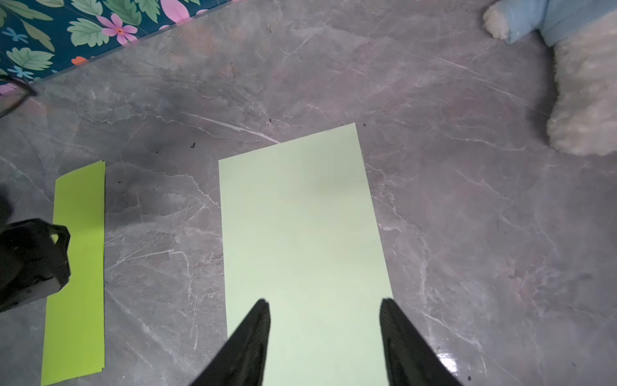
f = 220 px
> can u tell if the paper seen at [303, 252] is left or right of gripper
Reply in plain English.
Easy: left.
> Give the lateral move that would center the gripper on the marble seen at [496, 211]. Reply in plain English.
Should be 7.7 inches to the right.
> Is the gripper going to be short of the paper seen at [303, 252] even after moving 2.8 inches in the direction it points? Write 1 for yes and 0 for no.
1
> Going 4 inches along the direction the fingers point: short of the marble seen at [496, 211] still? Write 1 for yes and 0 for no.
1
